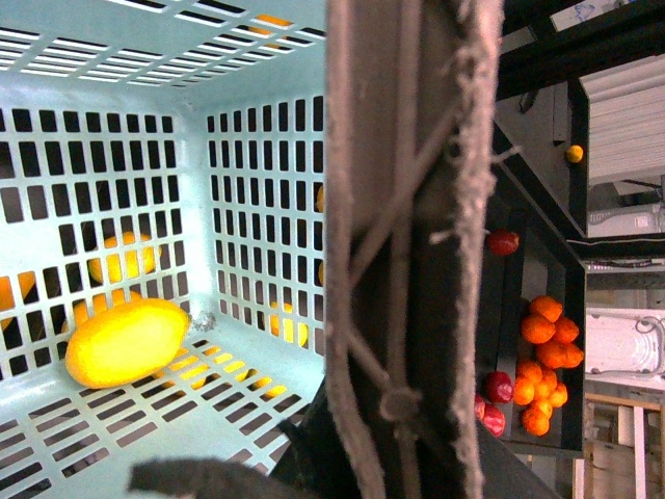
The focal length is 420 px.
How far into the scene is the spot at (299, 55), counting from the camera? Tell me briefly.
About 230 mm from the camera.
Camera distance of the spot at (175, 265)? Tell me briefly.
Depth: 341 mm.
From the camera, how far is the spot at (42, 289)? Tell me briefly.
Roughly 271 mm from the viewpoint.
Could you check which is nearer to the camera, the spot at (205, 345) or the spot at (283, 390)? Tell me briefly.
The spot at (283, 390).
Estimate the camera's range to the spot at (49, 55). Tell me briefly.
Depth: 200 mm.
